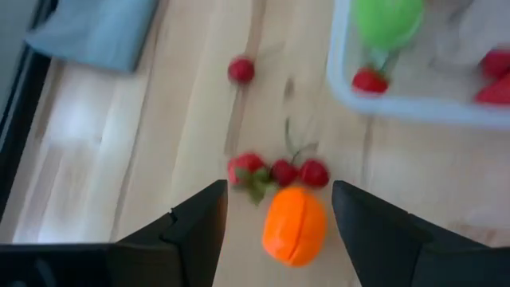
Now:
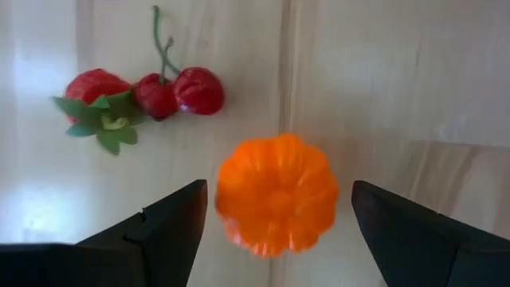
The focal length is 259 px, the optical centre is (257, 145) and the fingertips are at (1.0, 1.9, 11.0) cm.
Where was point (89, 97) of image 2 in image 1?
[251, 168]
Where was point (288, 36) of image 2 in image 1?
[368, 149]
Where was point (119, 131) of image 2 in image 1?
[261, 191]
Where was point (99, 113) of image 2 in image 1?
[254, 178]
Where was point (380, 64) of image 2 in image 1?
[427, 172]
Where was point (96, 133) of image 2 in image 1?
[248, 190]
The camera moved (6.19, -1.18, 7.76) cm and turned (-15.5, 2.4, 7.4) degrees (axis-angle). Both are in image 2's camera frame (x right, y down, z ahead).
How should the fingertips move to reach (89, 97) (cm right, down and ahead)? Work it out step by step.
Same point in image 1: (251, 168)
Lens distortion: small
Without the rotation = (251, 168) rotated by (15.5, -2.4, -7.4) degrees = (238, 99)
Disparity in x = 238 − 89 = 149 px
Pixels from centre = 238 − 257 = -19 px
Depth = (focal length × move right − pixels from centre × move ahead) / disparity = (259 × 6.19 − (-19) × 7.76) / 149 = (1603.21 − (-147.44)) / 149 = 1750.65 / 149 = 11.7 cm
Right of the camera = (x − centre x) × depth / focal length = (89 − 257) × 11.7 / 259 = -7.6 cm
Down from the camera = (y − centre y) × depth / focal length = (97 − 145) × 11.7 / 259 = -2.2 cm
Offset = (right, down, depth) − fingertips = (-7.6, -2.2, 11.7) − (1.0, 1.9, 11.0) = (-8.6, -4.1, 0.7) cm
Between the fingers? no
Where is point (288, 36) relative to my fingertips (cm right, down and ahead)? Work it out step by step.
Same point in image 1: (368, 149)
Lens distortion: small
Without the rotation = (368, 149) rotated by (15.5, -2.4, -7.4) degrees = (355, 64)
Disparity in x = 355 − 288 = 67 px
Pixels from centre = 355 − 257 = 98 px
Depth = (focal length × move right − pixels from centre × move ahead) / disparity = (259 × 6.19 − 98 × 7.76) / 67 = (1603.21 − 760.48) / 67 = 842.73 / 67 = 12.6 cm
Right of the camera = (x − centre x) × depth / focal length = (288 − 257) × 12.6 / 259 = 1.5 cm
Down from the camera = (y − centre y) × depth / focal length = (36 − 145) × 12.6 / 259 = -5.3 cm
Offset = (right, down, depth) − fingertips = (1.5, -5.3, 12.6) − (1.0, 1.9, 11.0) = (0.5, -7.2, 1.6) cm
Between the fingers? no
